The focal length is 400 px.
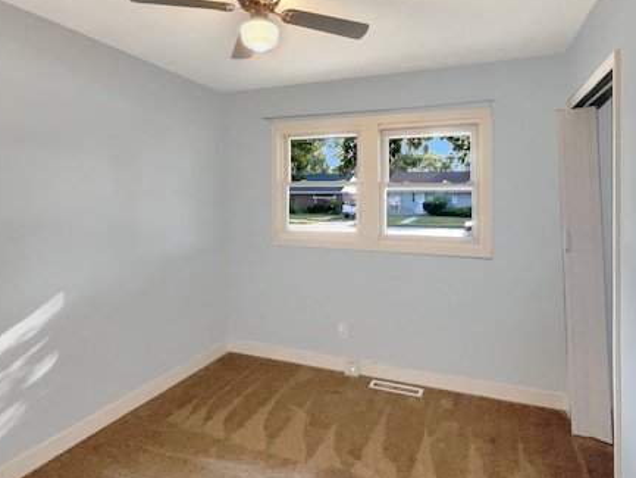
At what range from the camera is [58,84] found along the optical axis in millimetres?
2338

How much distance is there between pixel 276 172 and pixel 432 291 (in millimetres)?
1697

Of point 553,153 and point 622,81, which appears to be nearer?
point 622,81

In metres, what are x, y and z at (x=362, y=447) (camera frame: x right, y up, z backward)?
(0.27, -1.26, -2.36)

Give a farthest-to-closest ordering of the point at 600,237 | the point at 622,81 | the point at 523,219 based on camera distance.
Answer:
the point at 523,219, the point at 600,237, the point at 622,81

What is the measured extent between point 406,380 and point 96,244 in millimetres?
2471

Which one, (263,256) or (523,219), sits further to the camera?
(263,256)

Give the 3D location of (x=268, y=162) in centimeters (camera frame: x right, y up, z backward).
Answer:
(-44, 68, -362)

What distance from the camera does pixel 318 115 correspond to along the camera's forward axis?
339cm

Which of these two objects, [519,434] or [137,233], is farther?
[137,233]

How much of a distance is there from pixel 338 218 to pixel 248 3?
2.02 meters

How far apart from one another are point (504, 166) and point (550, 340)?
1278mm

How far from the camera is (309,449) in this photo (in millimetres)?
2355

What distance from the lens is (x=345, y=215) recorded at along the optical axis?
11.4 feet

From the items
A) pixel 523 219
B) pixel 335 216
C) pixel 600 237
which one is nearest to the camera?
pixel 600 237

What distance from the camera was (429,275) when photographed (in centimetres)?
310

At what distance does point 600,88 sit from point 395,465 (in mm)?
2316

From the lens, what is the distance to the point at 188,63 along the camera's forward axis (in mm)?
2955

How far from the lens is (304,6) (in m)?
2.09

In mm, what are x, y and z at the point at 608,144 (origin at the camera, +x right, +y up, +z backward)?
(1799, 579, -2415)

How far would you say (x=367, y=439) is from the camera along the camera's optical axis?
244cm

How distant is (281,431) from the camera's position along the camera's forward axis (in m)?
2.54

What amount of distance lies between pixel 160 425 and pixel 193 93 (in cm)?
254
